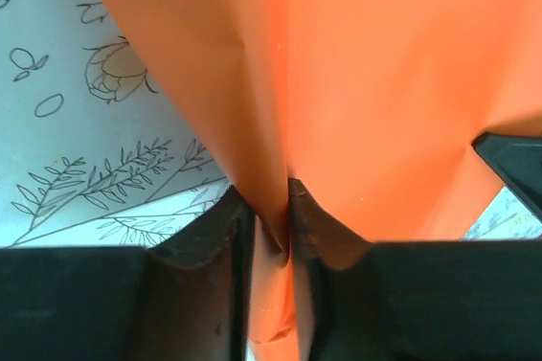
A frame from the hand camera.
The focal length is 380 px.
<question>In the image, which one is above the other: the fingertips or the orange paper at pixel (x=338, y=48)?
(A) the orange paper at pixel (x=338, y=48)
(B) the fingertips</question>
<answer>(A) the orange paper at pixel (x=338, y=48)</answer>
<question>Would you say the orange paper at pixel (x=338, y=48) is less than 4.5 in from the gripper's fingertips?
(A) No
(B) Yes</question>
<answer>(B) Yes</answer>
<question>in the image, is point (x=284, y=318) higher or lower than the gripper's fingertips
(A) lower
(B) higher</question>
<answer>(A) lower</answer>
